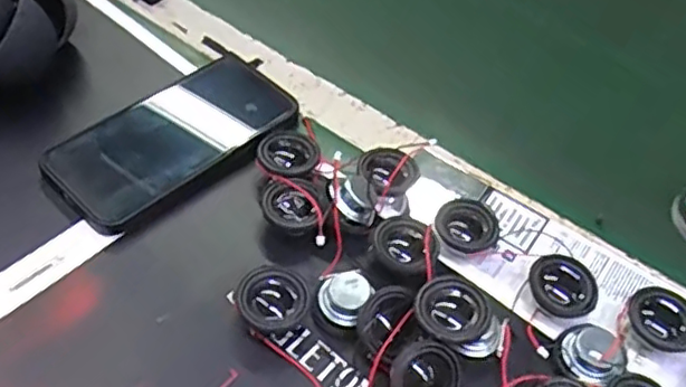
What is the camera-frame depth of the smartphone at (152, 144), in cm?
41.7
